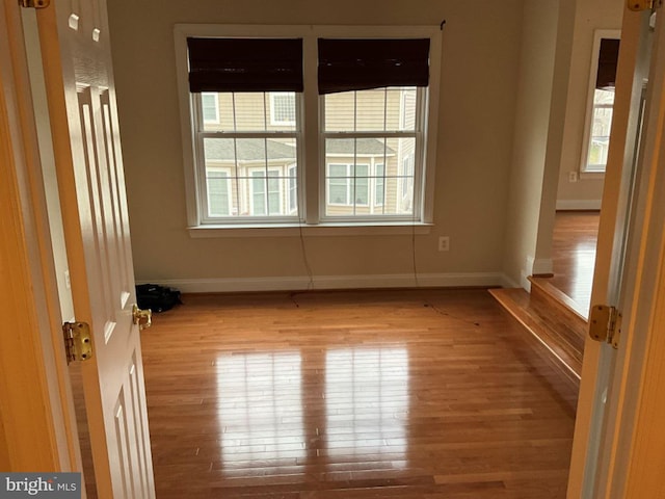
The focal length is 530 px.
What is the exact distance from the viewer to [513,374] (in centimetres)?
310

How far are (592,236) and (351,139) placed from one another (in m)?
2.74

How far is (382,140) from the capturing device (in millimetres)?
4355

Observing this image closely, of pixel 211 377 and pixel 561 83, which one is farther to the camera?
pixel 561 83

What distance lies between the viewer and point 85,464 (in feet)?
7.34

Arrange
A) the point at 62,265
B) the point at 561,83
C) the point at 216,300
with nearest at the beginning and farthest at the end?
the point at 62,265
the point at 561,83
the point at 216,300

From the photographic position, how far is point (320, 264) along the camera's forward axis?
4.51 metres

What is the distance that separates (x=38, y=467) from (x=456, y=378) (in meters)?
2.40

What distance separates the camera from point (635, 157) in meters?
1.11

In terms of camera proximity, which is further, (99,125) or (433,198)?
(433,198)

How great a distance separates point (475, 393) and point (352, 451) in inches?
34.1

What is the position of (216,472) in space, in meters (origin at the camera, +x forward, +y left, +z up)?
(2.25, 0.50, -0.95)

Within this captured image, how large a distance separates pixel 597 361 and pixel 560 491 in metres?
1.16

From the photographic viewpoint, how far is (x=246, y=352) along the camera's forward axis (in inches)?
134

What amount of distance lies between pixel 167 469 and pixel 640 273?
2009 millimetres

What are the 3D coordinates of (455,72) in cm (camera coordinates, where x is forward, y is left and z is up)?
(414, -97, 139)

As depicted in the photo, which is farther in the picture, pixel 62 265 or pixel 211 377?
pixel 211 377

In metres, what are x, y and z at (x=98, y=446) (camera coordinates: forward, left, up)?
(1.22, 0.54, -0.46)

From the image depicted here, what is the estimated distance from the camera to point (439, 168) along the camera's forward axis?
435cm

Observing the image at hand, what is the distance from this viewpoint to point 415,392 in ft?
9.55

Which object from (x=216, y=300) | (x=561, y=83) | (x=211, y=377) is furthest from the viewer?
(x=216, y=300)

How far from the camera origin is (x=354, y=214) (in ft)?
14.8

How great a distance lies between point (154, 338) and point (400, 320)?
1.77m
